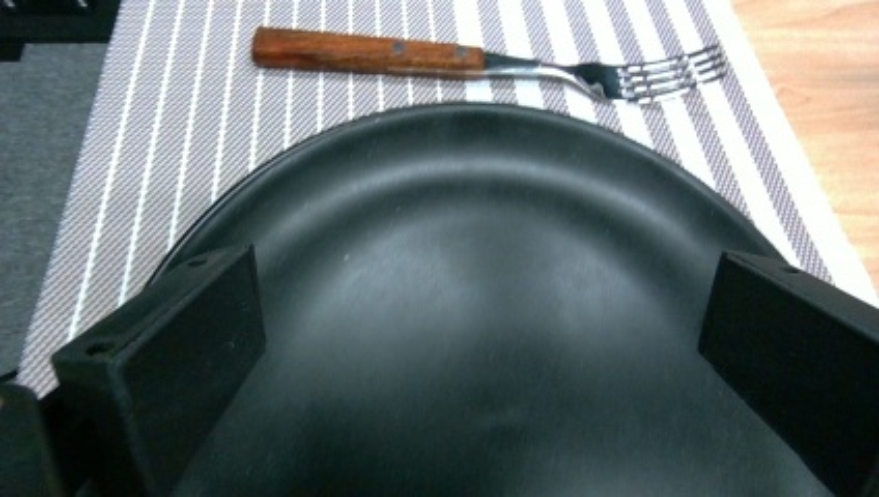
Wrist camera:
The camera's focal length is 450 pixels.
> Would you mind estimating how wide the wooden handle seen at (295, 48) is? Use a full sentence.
To fit around the wooden handle seen at (295, 48), the fingers should spread 14 mm.
